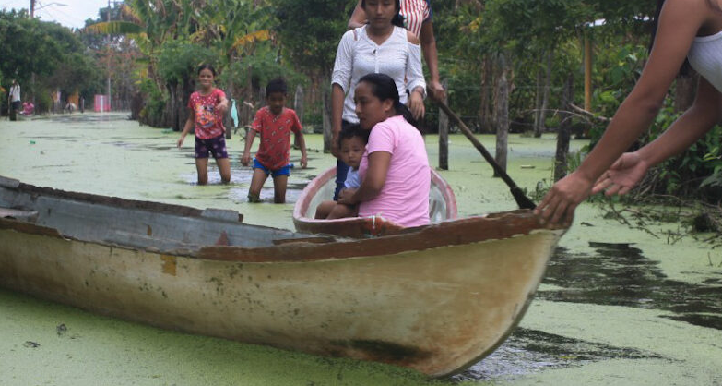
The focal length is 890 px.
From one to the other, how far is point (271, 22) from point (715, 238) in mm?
17804

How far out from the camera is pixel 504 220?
231cm

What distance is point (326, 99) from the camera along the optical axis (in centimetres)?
1451

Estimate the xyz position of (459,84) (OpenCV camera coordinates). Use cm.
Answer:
(256, -281, 2294)

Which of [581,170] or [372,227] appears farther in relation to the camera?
[372,227]

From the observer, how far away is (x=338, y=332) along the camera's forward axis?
2856mm

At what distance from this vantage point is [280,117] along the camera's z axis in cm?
759

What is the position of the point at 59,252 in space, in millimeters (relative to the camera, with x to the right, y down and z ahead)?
(-1214, 239, 3559)

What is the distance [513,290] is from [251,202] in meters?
5.37

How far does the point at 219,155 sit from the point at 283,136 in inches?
65.7

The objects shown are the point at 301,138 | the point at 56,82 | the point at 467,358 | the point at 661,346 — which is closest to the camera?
the point at 467,358

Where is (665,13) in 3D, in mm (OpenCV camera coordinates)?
(749, -442, 2180)

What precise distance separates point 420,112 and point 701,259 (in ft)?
6.77

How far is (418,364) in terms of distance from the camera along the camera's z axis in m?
2.80

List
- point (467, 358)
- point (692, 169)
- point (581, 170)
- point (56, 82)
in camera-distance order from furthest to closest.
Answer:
point (56, 82) > point (692, 169) > point (467, 358) > point (581, 170)

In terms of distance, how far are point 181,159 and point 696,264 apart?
359 inches

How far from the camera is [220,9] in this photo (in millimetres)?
24225

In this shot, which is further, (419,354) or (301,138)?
(301,138)

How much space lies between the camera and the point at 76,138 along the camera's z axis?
62.3 ft

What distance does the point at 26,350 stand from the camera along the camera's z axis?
316 centimetres

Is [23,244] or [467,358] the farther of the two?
[23,244]

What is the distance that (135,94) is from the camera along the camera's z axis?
37.1m

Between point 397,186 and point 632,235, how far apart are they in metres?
3.03
